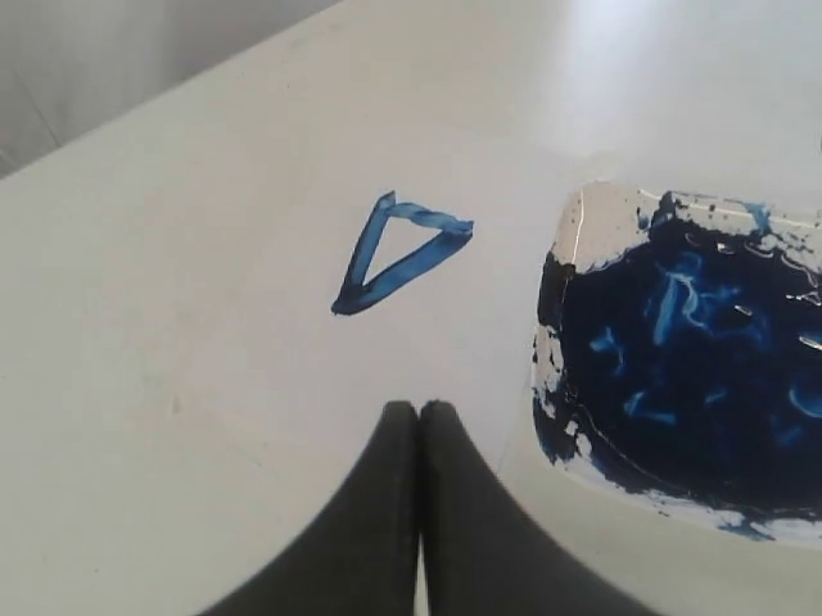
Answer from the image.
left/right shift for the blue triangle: Left 0.038 m
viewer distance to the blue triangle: 0.454 m
